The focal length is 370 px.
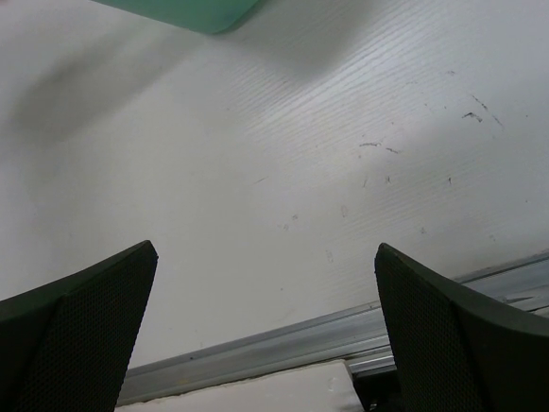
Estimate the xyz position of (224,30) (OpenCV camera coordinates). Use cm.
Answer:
(-5.0, -17.4, 36.8)

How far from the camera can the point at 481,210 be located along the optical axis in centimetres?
31.0

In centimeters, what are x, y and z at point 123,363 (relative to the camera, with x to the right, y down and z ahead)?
(-5.0, 5.2, 12.2)

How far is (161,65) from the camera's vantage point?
404mm

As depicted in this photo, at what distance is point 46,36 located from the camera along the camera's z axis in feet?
1.51

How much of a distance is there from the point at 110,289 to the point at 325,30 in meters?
0.30

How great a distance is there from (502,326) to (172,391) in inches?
20.29

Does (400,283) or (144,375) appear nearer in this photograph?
(400,283)

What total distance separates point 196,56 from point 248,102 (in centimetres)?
7.7

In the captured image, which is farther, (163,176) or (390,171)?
(163,176)

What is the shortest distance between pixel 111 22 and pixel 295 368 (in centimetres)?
44.1

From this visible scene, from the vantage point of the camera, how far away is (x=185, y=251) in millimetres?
439

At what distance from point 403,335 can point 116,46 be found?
43.9cm

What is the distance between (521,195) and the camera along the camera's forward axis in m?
0.30

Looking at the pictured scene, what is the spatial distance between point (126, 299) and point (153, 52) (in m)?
0.35

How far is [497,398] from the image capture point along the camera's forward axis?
0.214 feet

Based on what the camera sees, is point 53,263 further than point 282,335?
Yes

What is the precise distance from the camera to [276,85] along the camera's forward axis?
35.9cm

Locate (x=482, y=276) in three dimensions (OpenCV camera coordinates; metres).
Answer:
(0.183, 0.062, 0.319)

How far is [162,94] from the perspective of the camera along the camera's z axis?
411mm

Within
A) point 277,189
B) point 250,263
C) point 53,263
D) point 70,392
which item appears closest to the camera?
point 70,392

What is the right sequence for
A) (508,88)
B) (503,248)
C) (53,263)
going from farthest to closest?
(53,263), (503,248), (508,88)

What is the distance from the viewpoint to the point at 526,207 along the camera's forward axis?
0.972ft
